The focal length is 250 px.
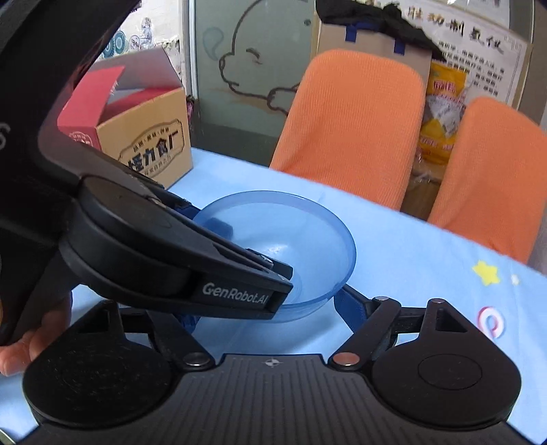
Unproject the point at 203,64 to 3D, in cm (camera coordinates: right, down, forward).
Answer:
(-43.0, -96.4, 130.4)

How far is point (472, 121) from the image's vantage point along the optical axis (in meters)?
0.479

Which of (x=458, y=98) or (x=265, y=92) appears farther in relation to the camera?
(x=265, y=92)

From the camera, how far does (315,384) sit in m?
0.048

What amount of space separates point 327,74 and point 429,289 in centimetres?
62.7

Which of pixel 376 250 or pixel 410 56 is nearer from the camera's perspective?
pixel 376 250

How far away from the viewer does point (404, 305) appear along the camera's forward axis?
18.0 cm

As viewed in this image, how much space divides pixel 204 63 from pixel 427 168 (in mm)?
1344

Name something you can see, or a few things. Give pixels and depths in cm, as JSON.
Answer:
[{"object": "bowl", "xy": [301, 239], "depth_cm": 18.6}]

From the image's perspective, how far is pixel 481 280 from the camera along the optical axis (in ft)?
0.630

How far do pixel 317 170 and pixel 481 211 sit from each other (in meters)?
0.502

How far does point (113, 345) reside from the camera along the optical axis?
0.176 ft

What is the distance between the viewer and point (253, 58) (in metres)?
1.161

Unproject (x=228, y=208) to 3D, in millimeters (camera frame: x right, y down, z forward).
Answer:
(-31, -9, 174)

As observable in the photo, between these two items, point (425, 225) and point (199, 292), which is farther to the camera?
point (425, 225)

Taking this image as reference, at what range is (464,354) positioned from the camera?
0.048m

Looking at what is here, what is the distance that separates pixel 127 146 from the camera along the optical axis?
20.1cm
